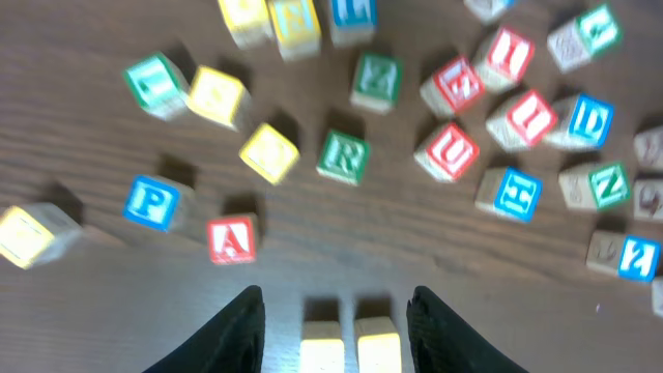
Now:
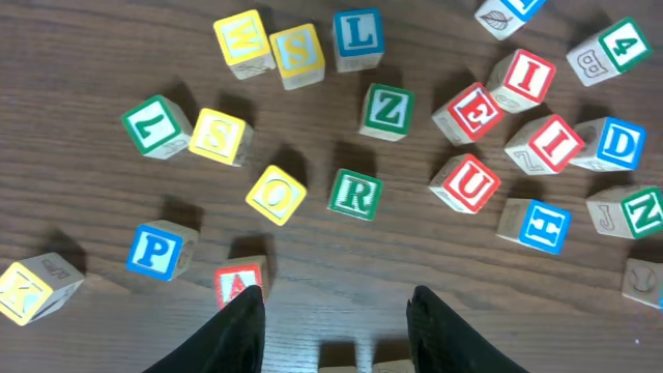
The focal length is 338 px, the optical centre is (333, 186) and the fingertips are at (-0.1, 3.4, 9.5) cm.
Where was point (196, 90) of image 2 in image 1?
[195, 51]
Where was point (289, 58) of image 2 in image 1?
[287, 25]
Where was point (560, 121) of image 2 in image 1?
[537, 97]
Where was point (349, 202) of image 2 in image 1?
[338, 162]
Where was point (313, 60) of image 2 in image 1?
[309, 28]
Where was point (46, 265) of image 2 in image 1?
[44, 214]
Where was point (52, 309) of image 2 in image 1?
[50, 255]
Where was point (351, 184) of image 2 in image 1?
[340, 145]
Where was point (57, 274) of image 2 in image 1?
[56, 222]
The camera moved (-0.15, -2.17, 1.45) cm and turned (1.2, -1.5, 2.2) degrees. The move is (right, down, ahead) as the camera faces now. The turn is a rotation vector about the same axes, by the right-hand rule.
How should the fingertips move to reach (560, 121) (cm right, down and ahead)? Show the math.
In image 1: (537, 97)
Lens distortion: small
With the camera's turn undone = (537, 97) rotated by (-1.2, 1.5, -2.2) degrees = (545, 95)
Disparity in y = 95 − 121 = -26 px
Pixels from centre = 95 − 186 = -91 px
Depth = (focal length × move down − pixels from centre × move ahead) / disparity = (338 × (-2.17) − (-91) × 1.45) / (-26) = (-733.46 − (-131.95)) / (-26) = -601.51 / (-26) = 23.1 cm
Right of the camera ≈ 15.7 cm
Down from the camera ≈ -4.5 cm
Offset = (right, down, depth) − fingertips = (15.7, -4.5, 23.1) − (-0.1, 3.4, 9.5) = (15.8, -7.9, 13.6) cm
If I closed now, would that point be between the fingertips? no
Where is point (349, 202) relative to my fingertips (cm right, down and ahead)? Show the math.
In image 1: (338, 162)
Lens distortion: small
With the camera's turn undone = (338, 162) rotated by (-1.2, 1.5, -2.2) degrees = (346, 169)
Disparity in y = 169 − 202 = -33 px
Pixels from centre = 169 − 186 = -17 px
Depth = (focal length × move down − pixels from centre × move ahead) / disparity = (338 × (-2.17) − (-17) × 1.45) / (-33) = (-733.46 − (-24.65)) / (-33) = -708.81 / (-33) = 21.5 cm
Right of the camera = (x − centre x) × depth / focal length = (349 − 333) × 21.5 / 338 = 1.0 cm
Down from the camera = (y − centre y) × depth / focal length = (202 − 186) × 21.5 / 338 = 1.0 cm
Offset = (right, down, depth) − fingertips = (1.0, 1.0, 21.5) − (-0.1, 3.4, 9.5) = (1.1, -2.4, 12.0) cm
If I closed now, would that point be between the fingertips? no
